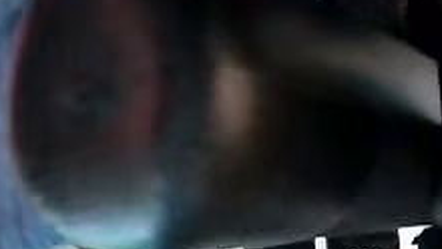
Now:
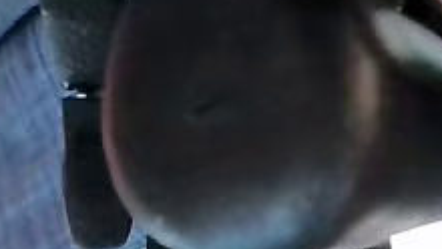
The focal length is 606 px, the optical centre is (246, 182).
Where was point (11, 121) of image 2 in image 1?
hidden
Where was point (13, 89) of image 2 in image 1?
hidden
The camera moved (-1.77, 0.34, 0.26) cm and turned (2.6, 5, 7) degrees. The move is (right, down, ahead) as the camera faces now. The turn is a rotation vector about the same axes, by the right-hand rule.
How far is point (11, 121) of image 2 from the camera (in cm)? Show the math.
Match in image 1: hidden, so can't triangulate
Depth by eye: about 24.3 cm
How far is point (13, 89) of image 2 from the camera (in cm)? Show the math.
Match in image 1: hidden, so can't triangulate
Depth by eye: about 24.4 cm
